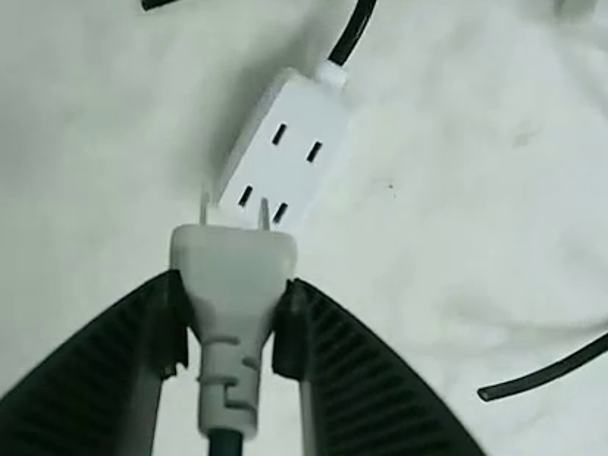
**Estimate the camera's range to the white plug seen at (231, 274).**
About 132 mm.

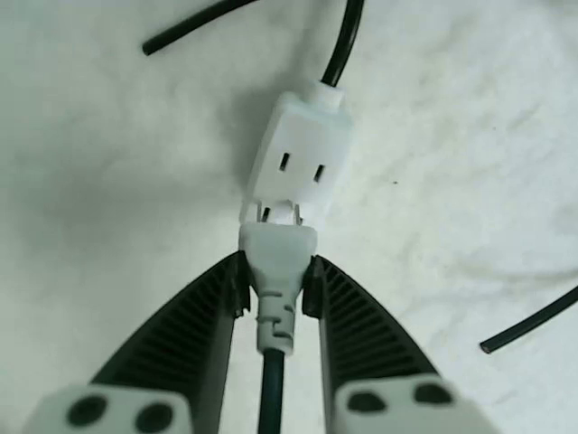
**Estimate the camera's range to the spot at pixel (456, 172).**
About 176 mm.

